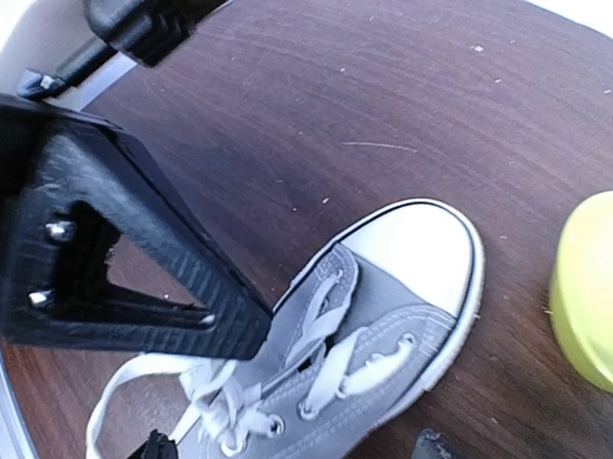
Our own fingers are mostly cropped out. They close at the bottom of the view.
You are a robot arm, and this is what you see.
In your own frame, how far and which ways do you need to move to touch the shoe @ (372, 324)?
Move 3.3 cm right, 0.3 cm up and 6.1 cm forward.
